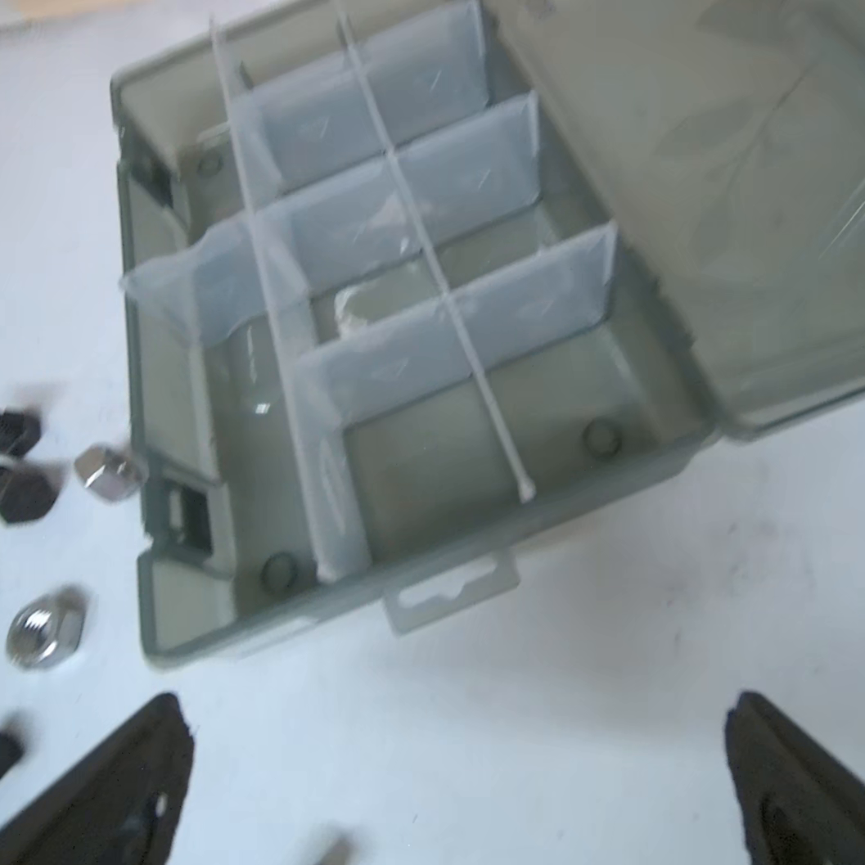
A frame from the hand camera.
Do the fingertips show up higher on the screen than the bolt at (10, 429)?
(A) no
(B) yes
A

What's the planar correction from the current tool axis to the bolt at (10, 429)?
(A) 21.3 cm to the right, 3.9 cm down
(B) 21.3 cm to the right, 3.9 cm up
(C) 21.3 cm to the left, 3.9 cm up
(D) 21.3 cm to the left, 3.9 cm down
D

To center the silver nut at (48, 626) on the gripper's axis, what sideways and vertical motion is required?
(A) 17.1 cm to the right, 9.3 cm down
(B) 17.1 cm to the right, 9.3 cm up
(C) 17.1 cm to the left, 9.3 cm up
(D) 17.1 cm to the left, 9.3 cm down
D

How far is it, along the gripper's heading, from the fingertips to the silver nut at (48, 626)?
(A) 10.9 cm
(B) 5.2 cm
A

